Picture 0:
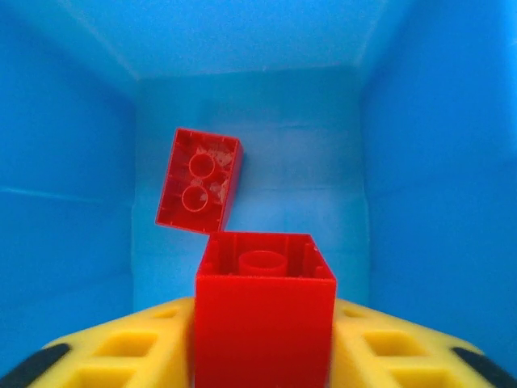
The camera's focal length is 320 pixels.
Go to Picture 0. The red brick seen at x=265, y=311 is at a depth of 0.07 meters.
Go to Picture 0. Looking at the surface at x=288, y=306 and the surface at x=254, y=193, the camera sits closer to the surface at x=288, y=306.
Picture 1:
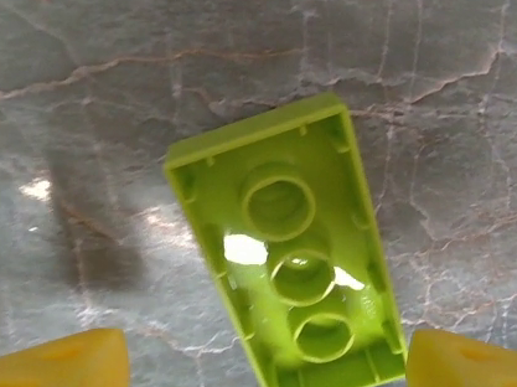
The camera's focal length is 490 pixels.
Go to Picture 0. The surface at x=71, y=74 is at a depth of 0.13 meters.
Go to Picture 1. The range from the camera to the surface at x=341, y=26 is 0.09 meters.
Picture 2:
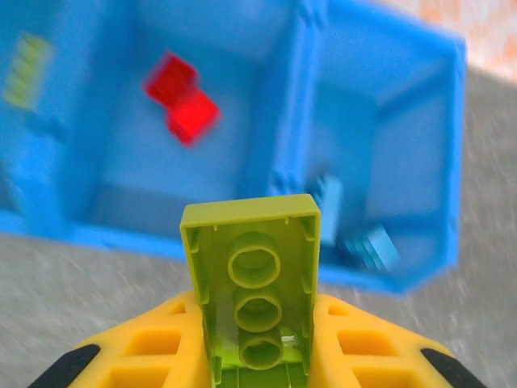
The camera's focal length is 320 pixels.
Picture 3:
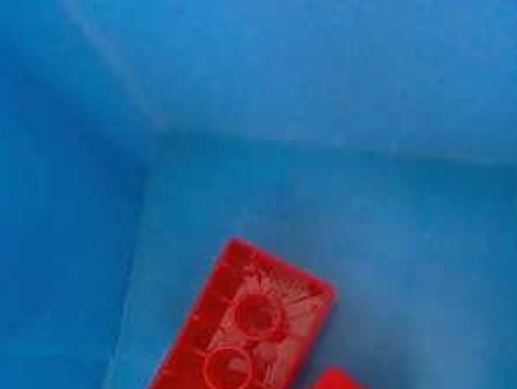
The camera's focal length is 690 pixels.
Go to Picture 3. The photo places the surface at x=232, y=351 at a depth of 0.18 meters.
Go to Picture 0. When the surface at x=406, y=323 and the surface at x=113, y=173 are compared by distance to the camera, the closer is the surface at x=406, y=323.
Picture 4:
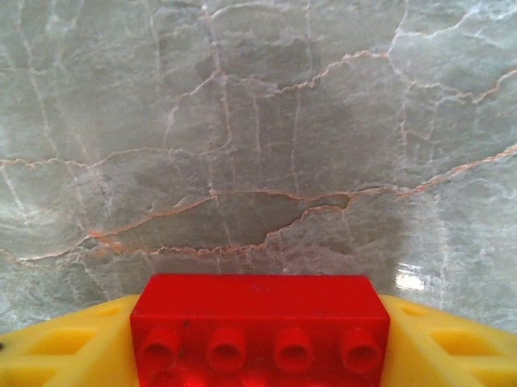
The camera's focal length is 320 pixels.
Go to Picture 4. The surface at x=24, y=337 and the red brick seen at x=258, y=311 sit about 0.05 meters from each other.
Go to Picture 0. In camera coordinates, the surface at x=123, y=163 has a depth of 0.17 meters.
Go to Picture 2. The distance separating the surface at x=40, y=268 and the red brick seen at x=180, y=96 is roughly 0.19 meters.
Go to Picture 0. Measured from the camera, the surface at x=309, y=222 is 0.17 meters away.
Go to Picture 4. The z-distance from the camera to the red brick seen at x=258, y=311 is 0.07 meters.
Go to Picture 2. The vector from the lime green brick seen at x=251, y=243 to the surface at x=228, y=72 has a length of 0.30 meters.
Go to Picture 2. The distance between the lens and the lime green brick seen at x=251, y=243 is 0.08 meters.
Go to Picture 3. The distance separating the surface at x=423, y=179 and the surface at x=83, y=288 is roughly 0.10 meters.
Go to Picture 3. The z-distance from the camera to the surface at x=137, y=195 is 0.21 meters.
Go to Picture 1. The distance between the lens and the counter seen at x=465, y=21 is 0.09 meters.
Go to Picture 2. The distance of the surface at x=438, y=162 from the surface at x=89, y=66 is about 0.28 meters.
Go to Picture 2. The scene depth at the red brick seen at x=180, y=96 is 0.30 meters.
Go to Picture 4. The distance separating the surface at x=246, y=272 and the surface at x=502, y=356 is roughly 0.06 meters.
